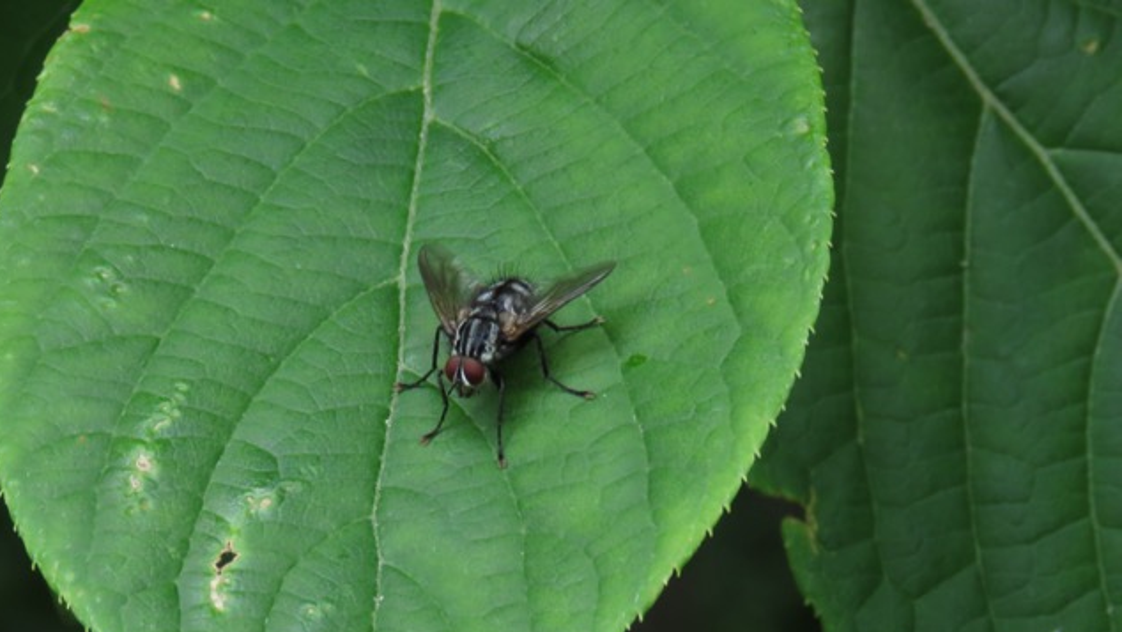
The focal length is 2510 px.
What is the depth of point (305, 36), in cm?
12.0
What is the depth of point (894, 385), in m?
0.13
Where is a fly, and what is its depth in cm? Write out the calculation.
Pixel: (492, 326)
Edges: (395, 388), (613, 262)
Apparent size = √((613 − 395)² + (388 − 262)²) = 252 px
Real size ≈ 1.2 cm
Depth = focal length × real size / apparent size = 2510 × 1.2 / 252 = 12.0 cm
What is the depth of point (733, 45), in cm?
11.5
